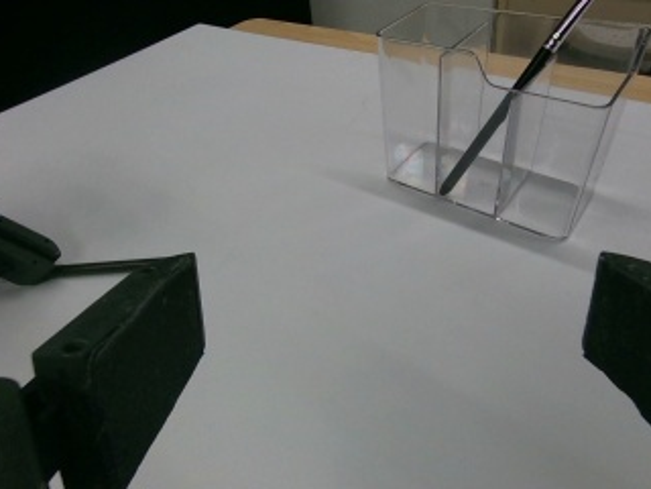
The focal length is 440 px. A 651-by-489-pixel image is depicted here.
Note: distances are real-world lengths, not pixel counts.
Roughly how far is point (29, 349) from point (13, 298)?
0.162ft

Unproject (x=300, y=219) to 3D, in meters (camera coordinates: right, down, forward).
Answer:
(-0.017, -0.017, 0.300)

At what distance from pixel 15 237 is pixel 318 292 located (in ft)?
0.609

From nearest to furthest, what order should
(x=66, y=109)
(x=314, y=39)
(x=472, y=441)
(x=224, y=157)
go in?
(x=472, y=441) → (x=224, y=157) → (x=66, y=109) → (x=314, y=39)

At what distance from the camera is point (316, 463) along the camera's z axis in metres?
0.184

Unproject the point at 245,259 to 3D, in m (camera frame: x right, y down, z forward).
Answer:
(-0.049, 0.009, 0.278)

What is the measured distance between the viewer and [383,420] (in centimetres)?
19.2

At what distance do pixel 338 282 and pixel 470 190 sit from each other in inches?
3.95

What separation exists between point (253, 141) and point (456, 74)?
0.667ft

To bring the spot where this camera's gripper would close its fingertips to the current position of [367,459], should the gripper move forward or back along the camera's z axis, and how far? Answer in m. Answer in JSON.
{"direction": "forward", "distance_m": 0.070}

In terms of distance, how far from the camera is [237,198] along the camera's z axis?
0.326 m

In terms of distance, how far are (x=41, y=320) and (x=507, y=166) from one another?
0.281 m

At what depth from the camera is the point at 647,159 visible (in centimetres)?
28.9

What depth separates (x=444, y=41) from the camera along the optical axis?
27.5 cm

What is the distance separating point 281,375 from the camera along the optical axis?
8.51 inches

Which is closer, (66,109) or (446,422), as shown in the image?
(446,422)

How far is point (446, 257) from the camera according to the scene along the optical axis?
255 millimetres

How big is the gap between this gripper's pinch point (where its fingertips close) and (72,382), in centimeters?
7.2

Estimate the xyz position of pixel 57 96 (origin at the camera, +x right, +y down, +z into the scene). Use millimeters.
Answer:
(-300, -166, 513)

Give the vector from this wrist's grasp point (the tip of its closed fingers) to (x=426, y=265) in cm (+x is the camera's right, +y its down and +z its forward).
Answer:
(4.2, 0.6, 14.1)

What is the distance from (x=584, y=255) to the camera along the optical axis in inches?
9.43

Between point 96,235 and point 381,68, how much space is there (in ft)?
0.734

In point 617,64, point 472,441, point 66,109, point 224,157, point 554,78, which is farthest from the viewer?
point 66,109

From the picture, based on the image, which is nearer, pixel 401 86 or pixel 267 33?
pixel 401 86

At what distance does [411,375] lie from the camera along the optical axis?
0.673 feet

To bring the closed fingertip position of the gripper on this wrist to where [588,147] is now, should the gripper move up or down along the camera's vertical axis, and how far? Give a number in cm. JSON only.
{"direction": "up", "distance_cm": 5.3}

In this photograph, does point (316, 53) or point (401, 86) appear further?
point (316, 53)
